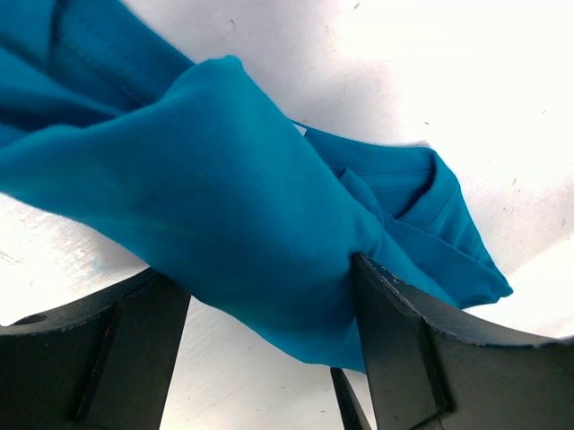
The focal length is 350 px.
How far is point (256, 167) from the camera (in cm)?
10.9
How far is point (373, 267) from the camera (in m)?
0.12
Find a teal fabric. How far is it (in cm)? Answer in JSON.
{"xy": [164, 151], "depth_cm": 9.8}
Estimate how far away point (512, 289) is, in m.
0.25
